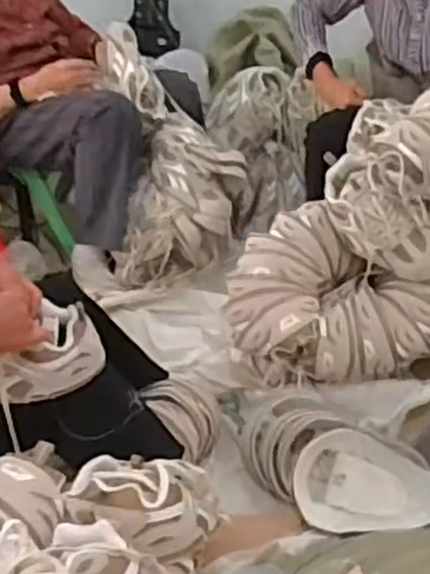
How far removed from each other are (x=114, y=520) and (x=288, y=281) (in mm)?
645

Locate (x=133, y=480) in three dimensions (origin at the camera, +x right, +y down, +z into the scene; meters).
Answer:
(-0.083, 0.200, 0.769)

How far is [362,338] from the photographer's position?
1.26 meters

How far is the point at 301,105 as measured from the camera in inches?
73.65

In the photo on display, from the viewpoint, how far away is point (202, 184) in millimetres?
1739

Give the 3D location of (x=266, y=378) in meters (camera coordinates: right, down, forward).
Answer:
(0.094, 0.169, 1.365)

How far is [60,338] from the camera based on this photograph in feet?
3.38

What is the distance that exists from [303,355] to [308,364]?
16 millimetres

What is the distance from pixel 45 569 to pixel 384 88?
125.1 cm

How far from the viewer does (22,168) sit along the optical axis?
76.99 inches

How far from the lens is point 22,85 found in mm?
1755

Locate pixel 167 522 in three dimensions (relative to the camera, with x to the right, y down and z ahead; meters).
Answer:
(-0.047, 0.236, 0.738)

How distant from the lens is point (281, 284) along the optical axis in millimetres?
1276

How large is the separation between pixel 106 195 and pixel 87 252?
0.14 metres

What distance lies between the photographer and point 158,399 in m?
1.23

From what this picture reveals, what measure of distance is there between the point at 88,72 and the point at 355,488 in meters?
1.11

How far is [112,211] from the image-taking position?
1.77 meters

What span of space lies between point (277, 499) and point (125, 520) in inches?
19.82
